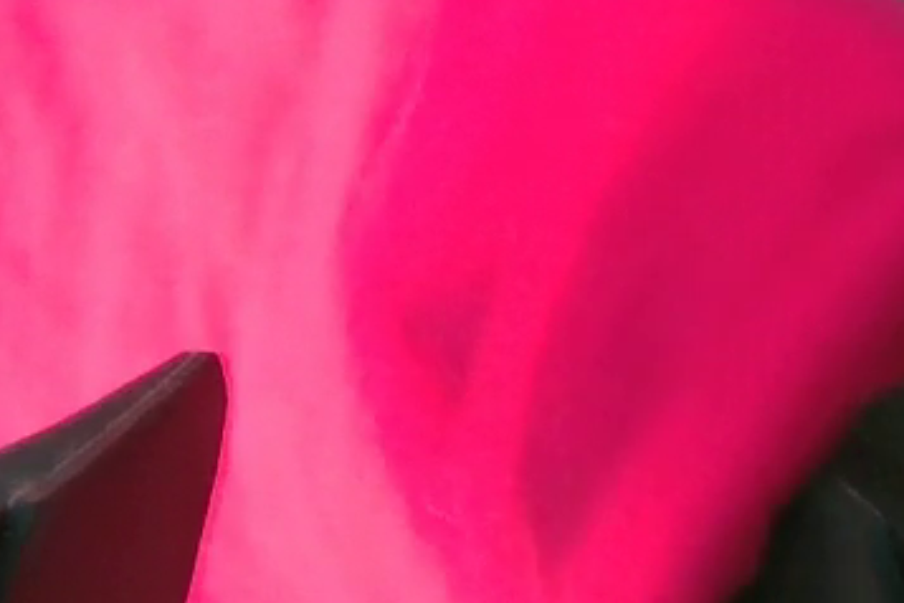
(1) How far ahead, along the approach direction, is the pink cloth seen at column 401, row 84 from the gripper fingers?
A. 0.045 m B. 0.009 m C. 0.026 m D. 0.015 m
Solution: A.
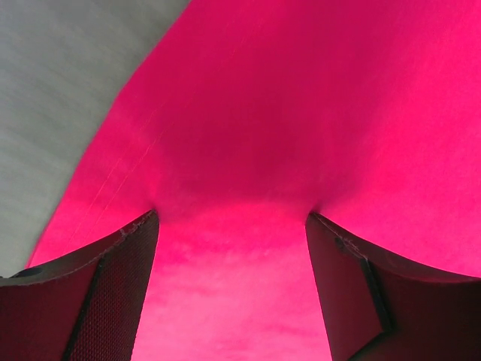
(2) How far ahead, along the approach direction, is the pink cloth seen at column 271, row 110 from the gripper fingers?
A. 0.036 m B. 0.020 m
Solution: B.
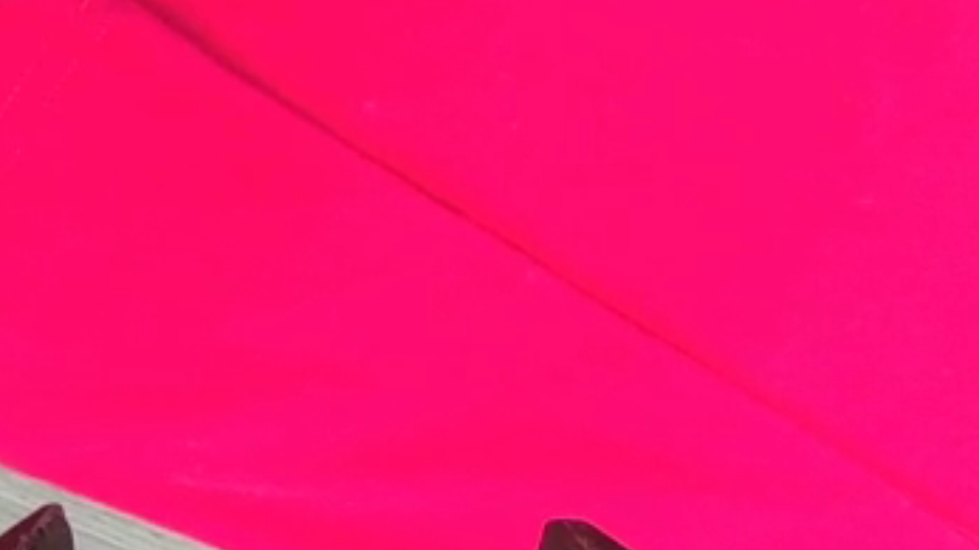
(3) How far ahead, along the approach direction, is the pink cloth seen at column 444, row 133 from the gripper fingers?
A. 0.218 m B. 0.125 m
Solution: B.
